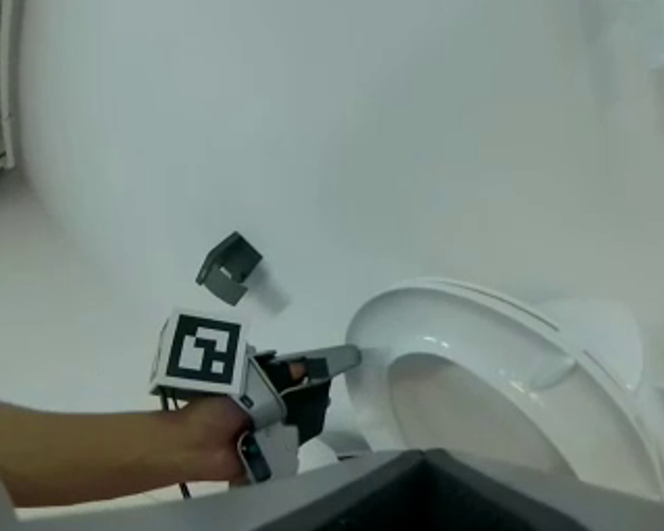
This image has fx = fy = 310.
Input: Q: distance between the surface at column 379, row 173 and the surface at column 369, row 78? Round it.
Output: 17 centimeters
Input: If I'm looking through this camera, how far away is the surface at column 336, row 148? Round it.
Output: 61 centimeters
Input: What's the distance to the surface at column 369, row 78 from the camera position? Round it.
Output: 50 centimeters
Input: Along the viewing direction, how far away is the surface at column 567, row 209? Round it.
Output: 44 centimeters
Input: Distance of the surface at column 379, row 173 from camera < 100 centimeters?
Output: Yep
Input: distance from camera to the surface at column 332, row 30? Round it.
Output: 49 centimeters
